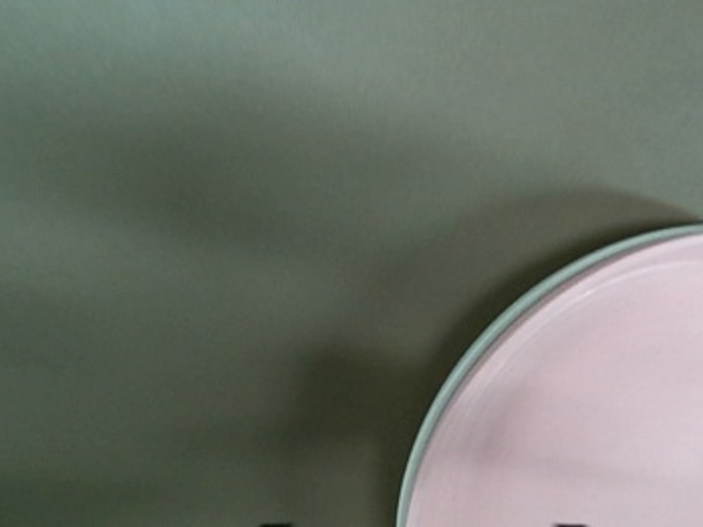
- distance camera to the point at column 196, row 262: 0.237 m.
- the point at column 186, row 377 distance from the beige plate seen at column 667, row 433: 0.168 m.
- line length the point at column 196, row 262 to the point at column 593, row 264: 0.121 m.
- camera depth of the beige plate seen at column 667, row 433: 0.270 m.
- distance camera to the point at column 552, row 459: 0.265 m.
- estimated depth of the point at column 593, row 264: 0.240 m.
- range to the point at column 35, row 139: 0.221 m.
